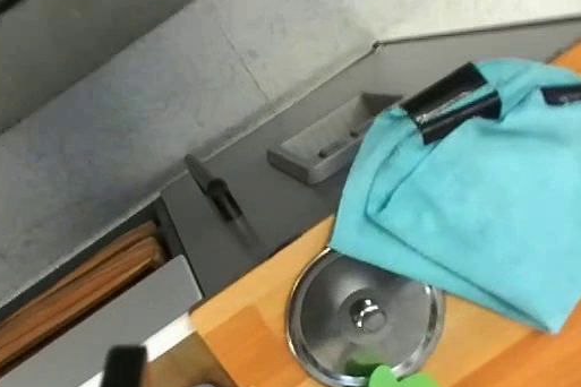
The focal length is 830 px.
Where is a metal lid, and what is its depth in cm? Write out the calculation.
Position in the image: (366, 316)
Endpoints: (289, 304), (430, 353)
Size in pixels = sqrt((430 - 289)**2 + (353 - 304)**2) = 149 px
Physical size ~ 9.4 cm
Distance from the camera = focal length * physical size / size in pixels = 830 * 9.4 / 149 = 52.4 cm
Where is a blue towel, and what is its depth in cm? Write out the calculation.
Position in the image: (492, 214)
Endpoints: (468, 297), (556, 67)
Size in pixels = sqrt((556 - 468)**2 + (297 - 67)**2) = 246 px
Physical size ~ 14.1 cm
Distance from the camera = focal length * physical size / size in pixels = 830 * 14.1 / 246 = 47.6 cm
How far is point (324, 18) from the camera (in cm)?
101.5
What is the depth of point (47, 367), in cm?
62.1
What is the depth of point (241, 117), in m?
1.029
